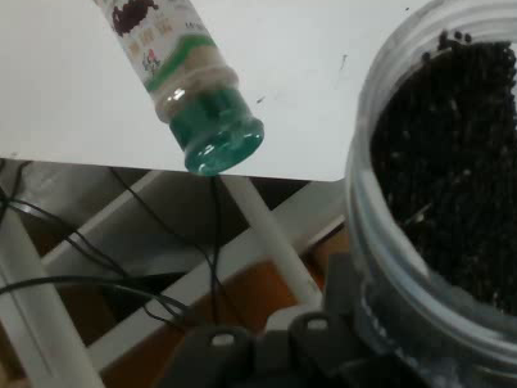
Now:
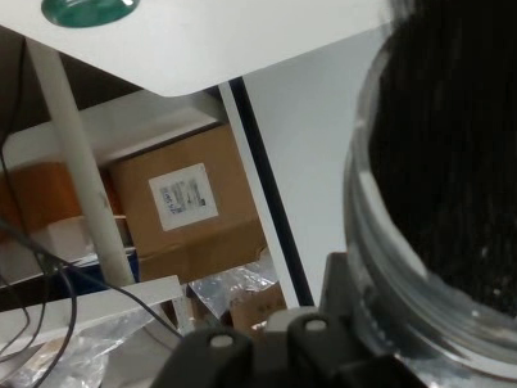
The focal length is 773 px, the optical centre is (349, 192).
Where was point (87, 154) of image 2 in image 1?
[288, 247]
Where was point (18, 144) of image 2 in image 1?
[228, 255]
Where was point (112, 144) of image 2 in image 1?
[306, 232]
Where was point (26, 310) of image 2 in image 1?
out of view
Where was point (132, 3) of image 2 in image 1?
[259, 135]
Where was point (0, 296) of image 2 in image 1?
out of view
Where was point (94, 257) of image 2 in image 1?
hidden
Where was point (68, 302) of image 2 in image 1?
out of view
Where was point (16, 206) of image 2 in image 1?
[240, 311]
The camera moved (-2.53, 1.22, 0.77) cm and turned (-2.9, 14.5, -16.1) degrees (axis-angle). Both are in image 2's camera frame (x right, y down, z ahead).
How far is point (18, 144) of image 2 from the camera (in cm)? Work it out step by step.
Match in image 1: (228, 255)
Lens distortion: small
With the camera's turn undone = (228, 255) rotated by (2.9, -14.5, 16.1) degrees = (9, 152)
Disparity in x = 9 − 18 = -9 px, too small to triangulate
Depth by eye ≈ 123.6 cm
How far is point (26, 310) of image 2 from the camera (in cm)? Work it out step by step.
Match in image 1: out of view, so can't triangulate
Depth by eye ≈ 84.1 cm
